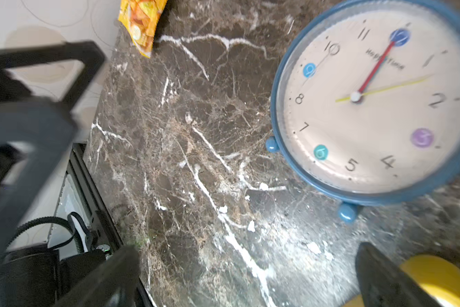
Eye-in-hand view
The left/right gap between the gripper fingers and the round blue-rimmed clock measures 8.4 centimeters right.
